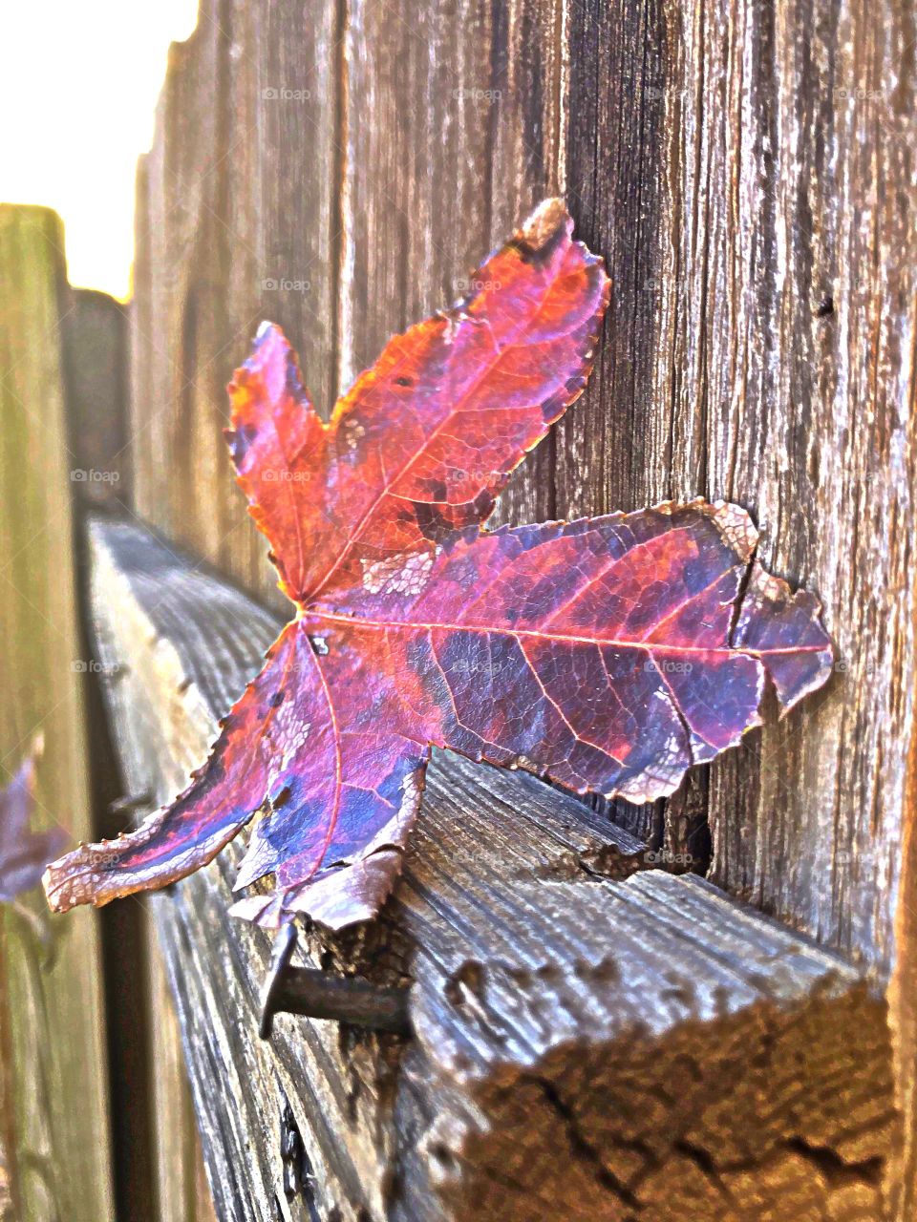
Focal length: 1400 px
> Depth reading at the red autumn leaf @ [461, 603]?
7.5 inches
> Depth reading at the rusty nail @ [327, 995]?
5.9 inches
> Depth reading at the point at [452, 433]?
7.7 inches
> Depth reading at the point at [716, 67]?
7.0 inches
